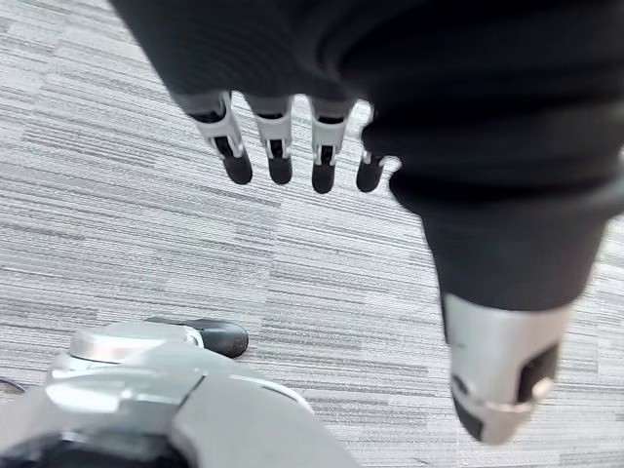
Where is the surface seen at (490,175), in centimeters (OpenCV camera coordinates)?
(3.9, -1.6, 6.7)

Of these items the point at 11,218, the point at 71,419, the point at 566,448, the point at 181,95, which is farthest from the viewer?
the point at 566,448

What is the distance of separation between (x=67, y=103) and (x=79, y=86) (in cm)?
4.3

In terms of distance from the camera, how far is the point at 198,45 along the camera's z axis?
5.6 cm

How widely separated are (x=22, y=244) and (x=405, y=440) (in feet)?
2.693

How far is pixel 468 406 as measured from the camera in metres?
0.107

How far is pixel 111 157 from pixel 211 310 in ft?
1.158

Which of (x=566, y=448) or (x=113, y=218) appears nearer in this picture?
(x=113, y=218)

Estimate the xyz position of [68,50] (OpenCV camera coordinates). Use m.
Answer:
(-0.504, -0.387, 0.581)

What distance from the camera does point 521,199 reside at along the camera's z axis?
6.7 centimetres

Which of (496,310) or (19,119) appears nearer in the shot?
(496,310)

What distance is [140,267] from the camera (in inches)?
21.61

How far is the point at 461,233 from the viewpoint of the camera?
7.6 centimetres

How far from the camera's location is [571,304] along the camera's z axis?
8.1 centimetres

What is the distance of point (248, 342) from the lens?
56.9 centimetres

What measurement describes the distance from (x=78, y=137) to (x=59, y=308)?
319 mm

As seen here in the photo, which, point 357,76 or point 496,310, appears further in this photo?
point 496,310

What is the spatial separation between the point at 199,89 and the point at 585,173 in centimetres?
8.7

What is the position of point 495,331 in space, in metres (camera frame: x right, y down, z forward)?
(0.053, 0.027, 0.088)

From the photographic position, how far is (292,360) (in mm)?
592

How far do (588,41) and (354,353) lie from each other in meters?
0.639

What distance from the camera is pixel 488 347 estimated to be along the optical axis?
0.302ft

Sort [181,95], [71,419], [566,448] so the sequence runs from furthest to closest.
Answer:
[566,448] → [71,419] → [181,95]
